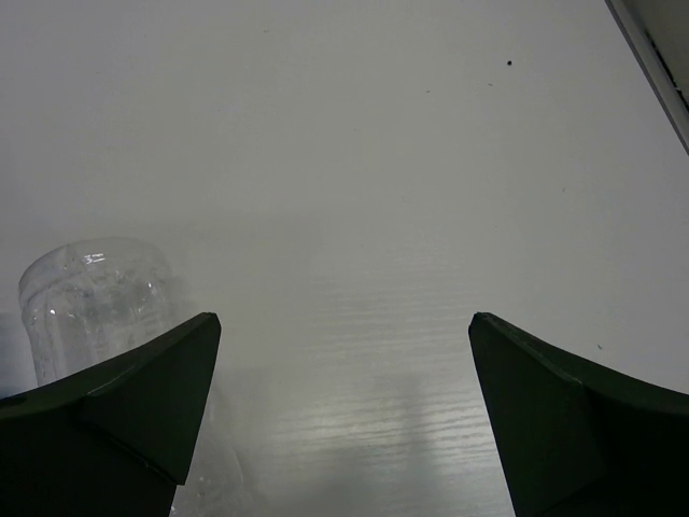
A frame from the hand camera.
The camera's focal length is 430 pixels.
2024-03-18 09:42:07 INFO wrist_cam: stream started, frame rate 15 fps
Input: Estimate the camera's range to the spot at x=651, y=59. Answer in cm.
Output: 34 cm.
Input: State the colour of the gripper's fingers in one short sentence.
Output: The gripper's fingers are very dark, close to black.
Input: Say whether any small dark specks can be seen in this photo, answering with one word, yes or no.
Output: Yes
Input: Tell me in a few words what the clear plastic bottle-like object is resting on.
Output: A flat, pale surface
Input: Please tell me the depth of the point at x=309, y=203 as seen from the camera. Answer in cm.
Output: 26 cm.
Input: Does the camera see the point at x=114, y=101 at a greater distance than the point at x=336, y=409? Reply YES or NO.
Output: YES.
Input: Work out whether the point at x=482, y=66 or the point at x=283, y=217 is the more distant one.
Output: The point at x=482, y=66.
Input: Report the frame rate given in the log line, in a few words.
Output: 15 fps
